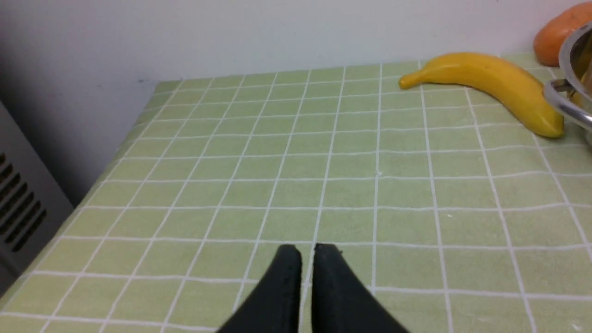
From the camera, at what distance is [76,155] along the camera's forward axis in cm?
70.5

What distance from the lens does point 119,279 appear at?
0.317 m

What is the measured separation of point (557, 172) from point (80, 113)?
629 millimetres

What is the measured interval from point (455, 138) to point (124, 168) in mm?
330

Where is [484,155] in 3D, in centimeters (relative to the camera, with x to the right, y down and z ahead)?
(16.6, -1.5, 37.3)

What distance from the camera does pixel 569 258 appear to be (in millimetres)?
280

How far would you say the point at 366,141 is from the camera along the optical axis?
413 mm

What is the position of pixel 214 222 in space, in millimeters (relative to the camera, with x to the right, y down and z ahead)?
(-70, 43, 351)

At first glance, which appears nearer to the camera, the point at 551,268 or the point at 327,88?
the point at 551,268

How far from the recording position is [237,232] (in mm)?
339

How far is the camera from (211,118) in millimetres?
488

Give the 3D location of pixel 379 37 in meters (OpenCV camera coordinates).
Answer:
(0.099, -0.164, 0.512)

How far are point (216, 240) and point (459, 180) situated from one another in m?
0.208

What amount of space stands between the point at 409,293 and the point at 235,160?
21.6 cm

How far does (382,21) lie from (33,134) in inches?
22.56

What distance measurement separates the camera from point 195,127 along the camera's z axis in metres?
0.475

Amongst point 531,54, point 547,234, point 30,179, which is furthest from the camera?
point 30,179

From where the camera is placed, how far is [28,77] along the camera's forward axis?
60.8cm

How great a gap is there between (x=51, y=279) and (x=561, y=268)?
0.367m

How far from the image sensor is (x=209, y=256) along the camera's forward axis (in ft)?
1.060

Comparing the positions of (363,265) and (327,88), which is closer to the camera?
(363,265)

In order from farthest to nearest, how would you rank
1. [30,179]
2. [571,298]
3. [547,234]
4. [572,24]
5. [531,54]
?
1. [30,179]
2. [531,54]
3. [572,24]
4. [547,234]
5. [571,298]

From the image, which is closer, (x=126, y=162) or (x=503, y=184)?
(x=503, y=184)
